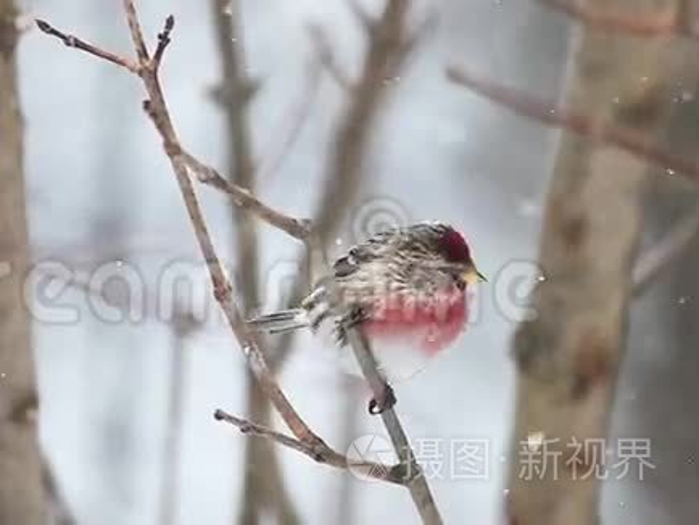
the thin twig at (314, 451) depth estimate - 88.2 cm
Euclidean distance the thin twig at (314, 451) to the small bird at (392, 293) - 19.9 cm
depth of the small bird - 106.6 cm
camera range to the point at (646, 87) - 110.6 cm
